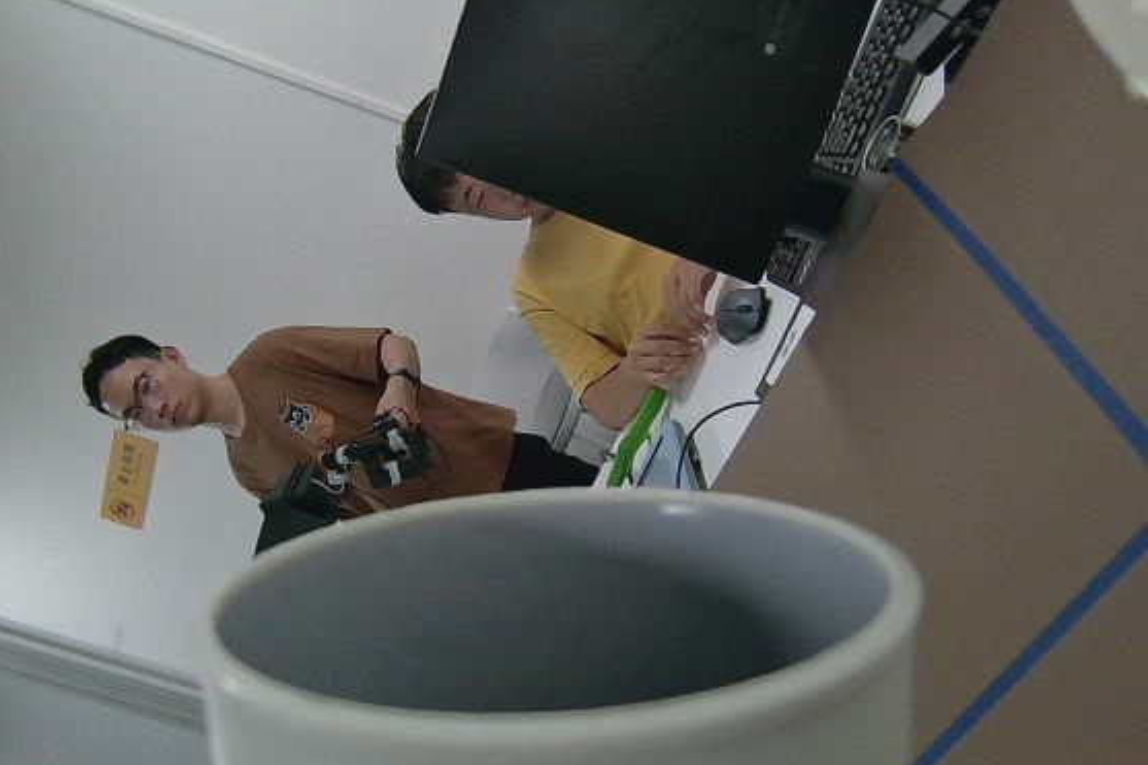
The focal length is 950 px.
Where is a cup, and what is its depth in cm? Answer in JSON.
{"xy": [545, 718], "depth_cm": 8.0}
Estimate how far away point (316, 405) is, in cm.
212.2
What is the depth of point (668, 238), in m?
0.809
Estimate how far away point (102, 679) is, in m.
1.054
